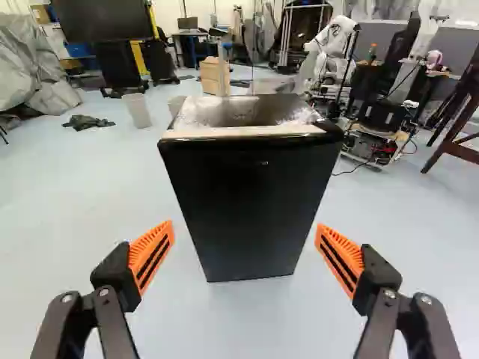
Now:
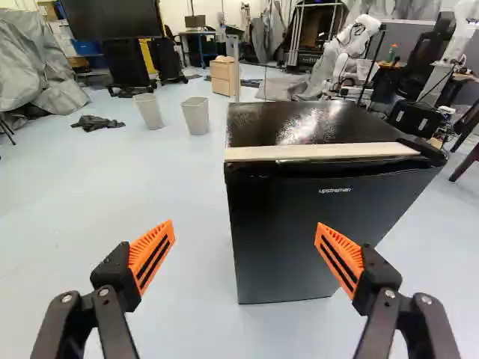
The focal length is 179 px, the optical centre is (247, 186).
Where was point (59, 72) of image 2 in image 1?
[51, 74]
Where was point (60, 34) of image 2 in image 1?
[53, 36]
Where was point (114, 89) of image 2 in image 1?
[106, 90]
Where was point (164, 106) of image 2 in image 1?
[151, 105]
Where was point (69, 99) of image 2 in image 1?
[61, 100]
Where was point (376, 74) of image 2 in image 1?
[355, 73]
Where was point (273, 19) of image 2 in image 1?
[265, 20]
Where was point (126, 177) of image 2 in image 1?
[113, 172]
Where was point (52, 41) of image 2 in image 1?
[44, 44]
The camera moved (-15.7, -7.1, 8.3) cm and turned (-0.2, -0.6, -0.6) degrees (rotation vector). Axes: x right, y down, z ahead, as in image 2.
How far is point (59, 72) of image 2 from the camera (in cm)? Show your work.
Match in image 1: (51, 74)
Lens distortion: too large to triangulate
Depth by eye ≈ 280.7 cm
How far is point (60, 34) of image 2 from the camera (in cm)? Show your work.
Match in image 1: (53, 36)
Lens distortion: too large to triangulate
Depth by eye ≈ 336.6 cm
